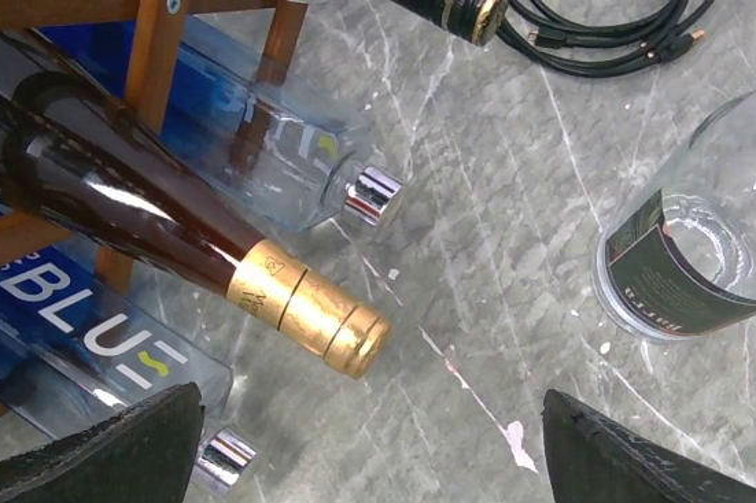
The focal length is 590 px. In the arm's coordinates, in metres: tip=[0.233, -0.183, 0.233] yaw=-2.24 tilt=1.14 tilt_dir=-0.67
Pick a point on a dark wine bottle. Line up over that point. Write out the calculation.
Dark wine bottle: at (89, 180)
Where the gripper would land: (383, 451)
Offset right in the picture ≈ -0.115 m
Offset up in the picture ≈ 0.094 m
Picture right, in the arm's axes = (cos(yaw), sin(yaw)) = (cos(-2.24), sin(-2.24)) = (-0.620, -0.784)
Picture up, in the arm's axes = (-sin(yaw), cos(yaw)) = (0.784, -0.620)
Move = offset right × picture right + offset up × picture up = -0.115 × (-0.620, -0.784) + 0.094 × (0.784, -0.620) = (0.145, 0.032) m
New position = tip + move = (0.233, -0.183) + (0.145, 0.032) = (0.378, -0.151) m
Length of the move = √(0.145² + 0.032²) = 0.148 m
Lined up already (within 0.02 m)? 0.148 ≥ 0.02, so no
